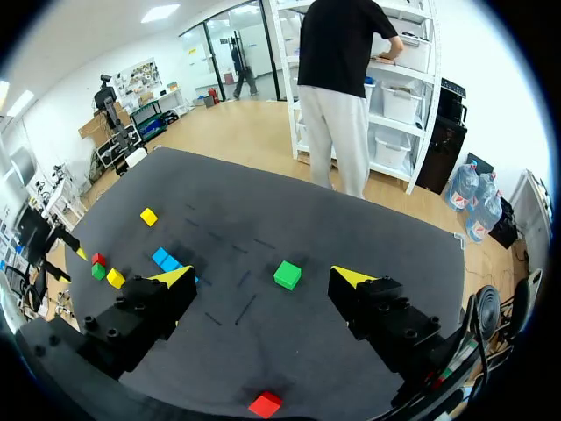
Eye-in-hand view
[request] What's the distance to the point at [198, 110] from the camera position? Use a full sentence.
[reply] Looking through the camera, the point at [198, 110] is about 3566 millimeters away.
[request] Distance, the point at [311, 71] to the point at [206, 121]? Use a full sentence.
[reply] The distance of the point at [311, 71] from the point at [206, 121] is about 2782 millimeters.
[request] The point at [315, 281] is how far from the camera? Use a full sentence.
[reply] The depth of the point at [315, 281] is 268 millimeters.
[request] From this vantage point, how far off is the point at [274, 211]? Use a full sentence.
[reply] Looking through the camera, the point at [274, 211] is about 380 millimeters away.
